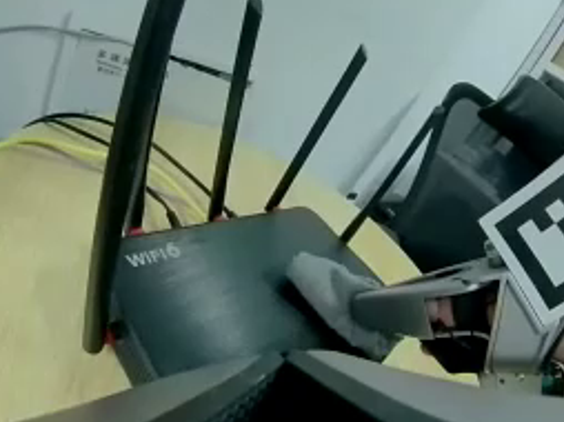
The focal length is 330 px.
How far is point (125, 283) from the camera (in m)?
0.192
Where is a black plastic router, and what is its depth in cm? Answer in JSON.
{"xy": [183, 298], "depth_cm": 20.6}
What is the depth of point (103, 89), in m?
0.446
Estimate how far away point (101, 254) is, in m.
0.140
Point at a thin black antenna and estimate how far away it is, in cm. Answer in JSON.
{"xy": [360, 58], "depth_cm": 29.4}
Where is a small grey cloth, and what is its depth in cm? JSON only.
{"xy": [325, 283], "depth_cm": 26.2}
